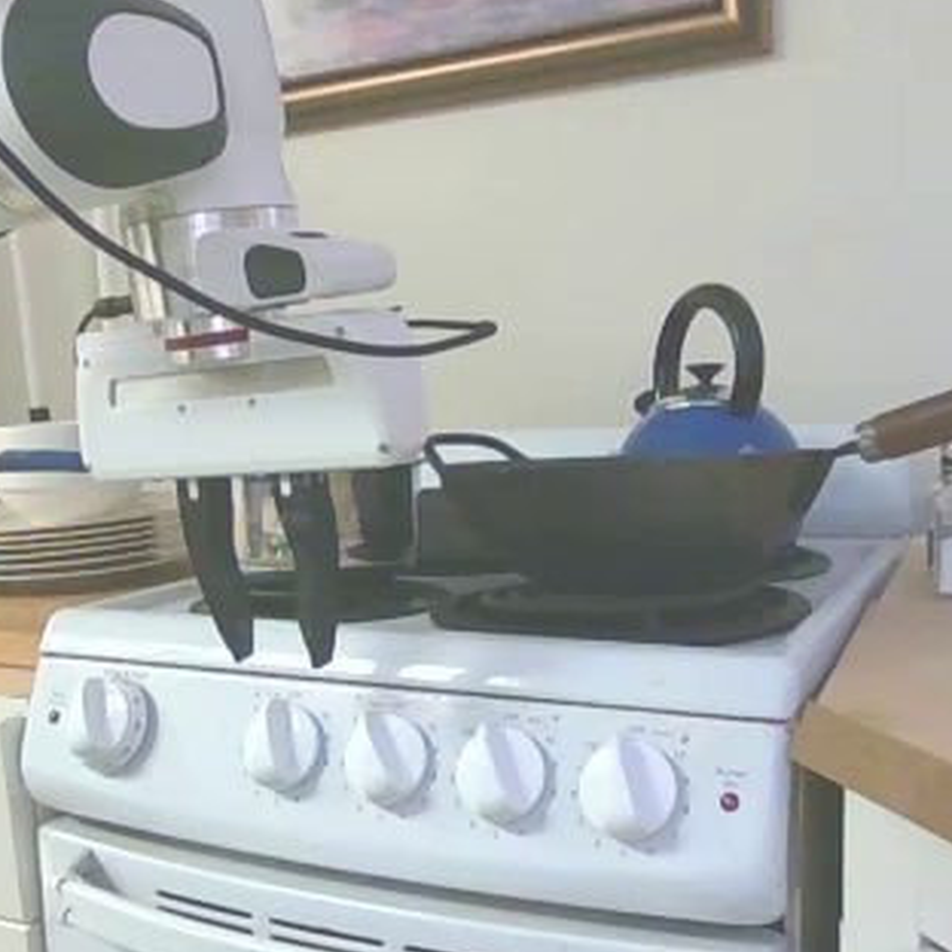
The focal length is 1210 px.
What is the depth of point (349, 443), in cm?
55.6
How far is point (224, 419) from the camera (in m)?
0.59
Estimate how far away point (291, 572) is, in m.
0.60
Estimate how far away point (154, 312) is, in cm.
56.8
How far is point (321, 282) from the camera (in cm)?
53.0
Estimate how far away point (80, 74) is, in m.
0.46
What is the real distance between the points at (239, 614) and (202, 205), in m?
0.21
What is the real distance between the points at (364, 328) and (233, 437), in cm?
9.6
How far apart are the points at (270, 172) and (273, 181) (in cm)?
0.5
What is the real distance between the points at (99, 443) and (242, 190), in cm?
16.3
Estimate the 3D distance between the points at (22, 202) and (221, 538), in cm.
19.6
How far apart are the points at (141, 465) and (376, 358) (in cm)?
15.8
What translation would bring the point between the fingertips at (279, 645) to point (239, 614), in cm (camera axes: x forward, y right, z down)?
0.6, -2.2, -1.5
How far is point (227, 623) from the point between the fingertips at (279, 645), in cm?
2.9
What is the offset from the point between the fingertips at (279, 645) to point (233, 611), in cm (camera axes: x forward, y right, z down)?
0.2, -2.4, -1.7
